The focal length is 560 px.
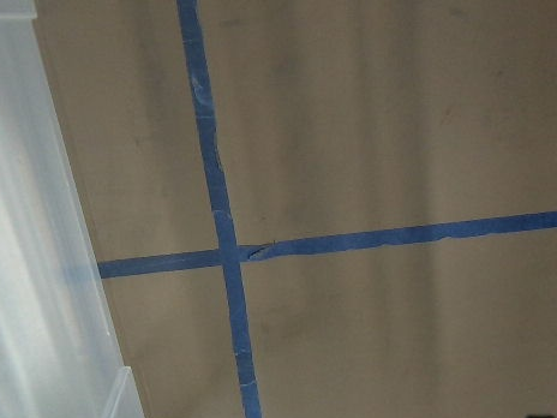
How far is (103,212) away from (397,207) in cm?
16.0

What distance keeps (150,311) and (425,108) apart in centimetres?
19.0

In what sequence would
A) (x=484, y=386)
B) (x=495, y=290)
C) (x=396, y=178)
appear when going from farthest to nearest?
1. (x=484, y=386)
2. (x=495, y=290)
3. (x=396, y=178)

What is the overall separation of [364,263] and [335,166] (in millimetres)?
60

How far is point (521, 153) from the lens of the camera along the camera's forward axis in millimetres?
298

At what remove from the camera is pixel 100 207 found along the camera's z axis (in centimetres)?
30.5

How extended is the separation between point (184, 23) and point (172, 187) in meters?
0.083

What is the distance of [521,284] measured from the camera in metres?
0.321

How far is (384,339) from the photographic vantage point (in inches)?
13.07

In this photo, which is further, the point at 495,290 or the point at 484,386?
the point at 484,386

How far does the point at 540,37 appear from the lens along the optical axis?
280mm

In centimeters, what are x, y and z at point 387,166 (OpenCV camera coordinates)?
(5.9, -2.3, 30.0)

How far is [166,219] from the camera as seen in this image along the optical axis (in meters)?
0.308

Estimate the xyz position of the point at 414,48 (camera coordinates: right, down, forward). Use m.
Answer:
(0.069, -0.081, 0.282)

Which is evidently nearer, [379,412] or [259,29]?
[259,29]

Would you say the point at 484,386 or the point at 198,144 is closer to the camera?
the point at 198,144

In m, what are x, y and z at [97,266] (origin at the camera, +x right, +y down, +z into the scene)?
(-0.100, 0.032, 0.315)

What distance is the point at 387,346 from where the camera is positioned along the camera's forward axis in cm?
33.3

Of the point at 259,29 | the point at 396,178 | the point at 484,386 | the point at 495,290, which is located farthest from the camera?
the point at 484,386

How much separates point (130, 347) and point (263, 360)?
0.079 metres

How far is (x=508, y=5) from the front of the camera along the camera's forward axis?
0.275 metres

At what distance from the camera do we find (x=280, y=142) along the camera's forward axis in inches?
11.64

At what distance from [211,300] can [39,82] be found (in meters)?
0.145
